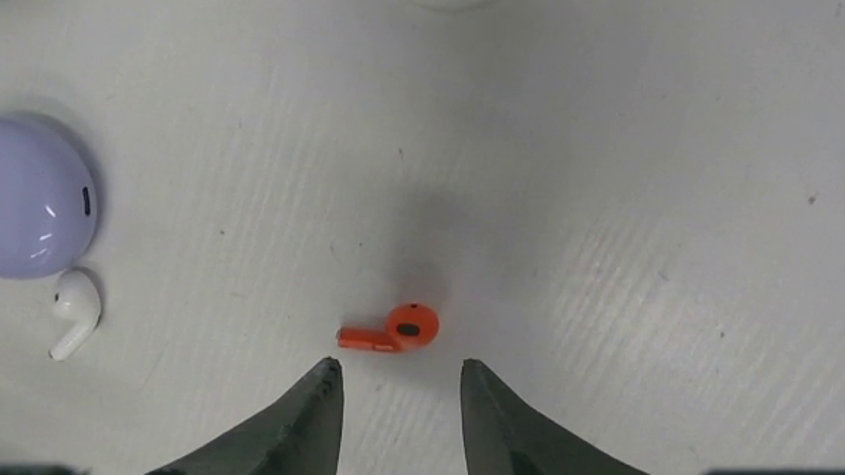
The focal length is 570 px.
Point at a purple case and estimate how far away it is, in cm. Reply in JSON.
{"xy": [16, 192], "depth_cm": 16.5}
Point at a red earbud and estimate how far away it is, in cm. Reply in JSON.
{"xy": [393, 330], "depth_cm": 16.5}
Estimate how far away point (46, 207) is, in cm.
16.6
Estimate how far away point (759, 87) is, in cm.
14.7
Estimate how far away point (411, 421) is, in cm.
18.2
